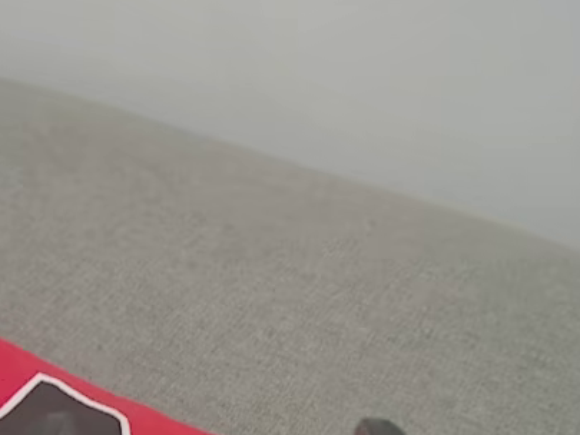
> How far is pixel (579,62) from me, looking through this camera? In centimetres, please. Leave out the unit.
51.6
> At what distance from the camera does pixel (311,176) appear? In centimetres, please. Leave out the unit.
40.9
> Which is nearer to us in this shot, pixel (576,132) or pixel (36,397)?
pixel (36,397)
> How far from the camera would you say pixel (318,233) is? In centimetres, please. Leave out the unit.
35.1
